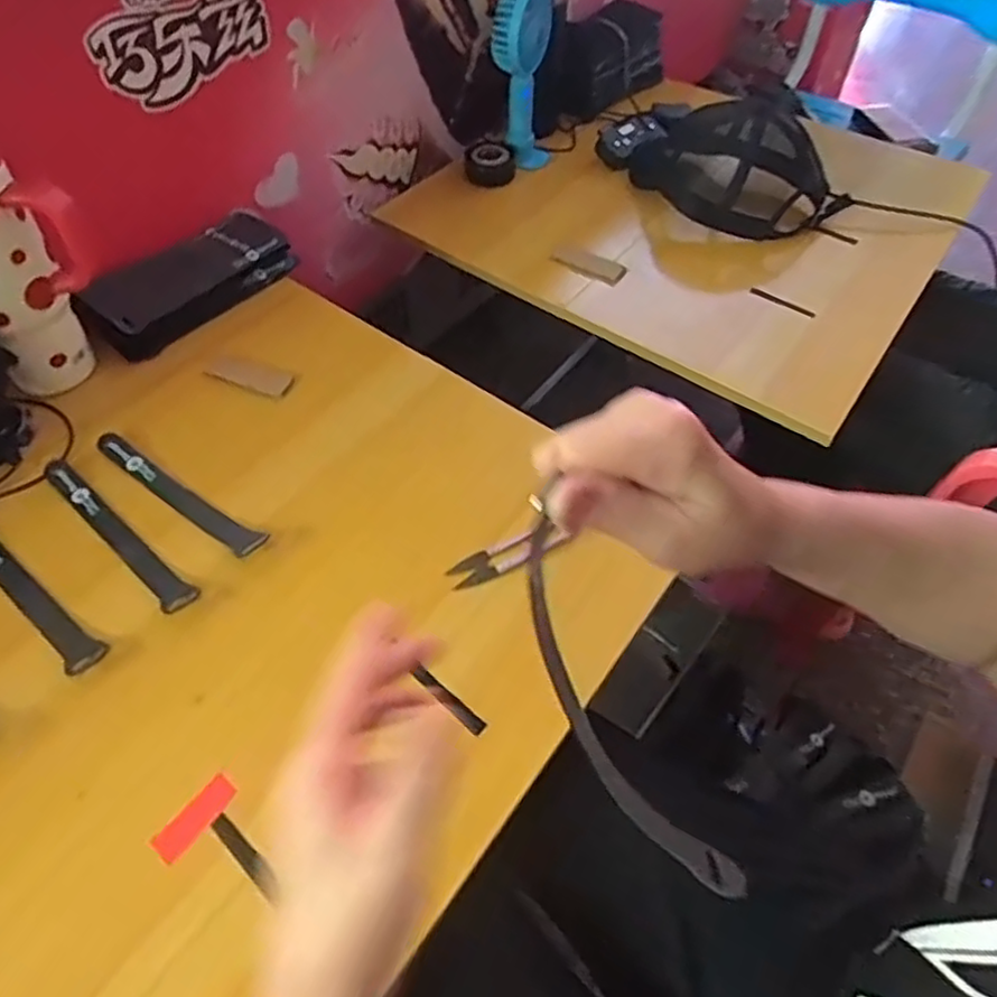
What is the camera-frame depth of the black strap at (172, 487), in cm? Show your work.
Edges: (97, 441), (258, 549)
True span parallel to the image plane ≈ 15.5 cm
Apparent span = √((258 - 97)² + (549 - 441)²) = 194 px
Focal length ≈ 710 px
Depth = focal length · true span / apparent span = 710 · 15.5 / 194 = 56.7 cm
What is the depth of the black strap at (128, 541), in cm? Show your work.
Edges: (44, 469), (187, 606)
True span parallel to the image plane ≈ 15.1 cm
Apparent span = √((187 - 44)² + (606 - 469)²) = 198 px
Depth = focal length · true span / apparent span = 710 · 15.1 / 198 = 54.1 cm
